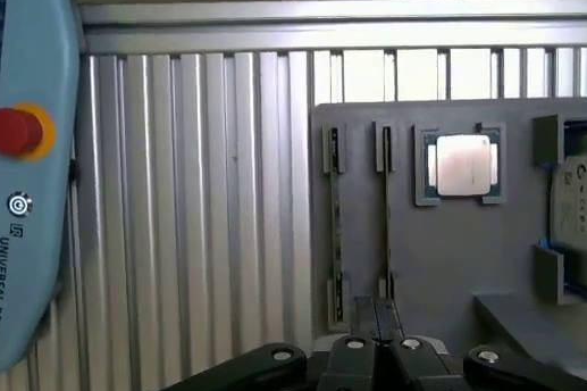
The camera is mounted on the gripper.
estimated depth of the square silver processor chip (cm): 31.2
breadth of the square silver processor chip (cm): 4.3
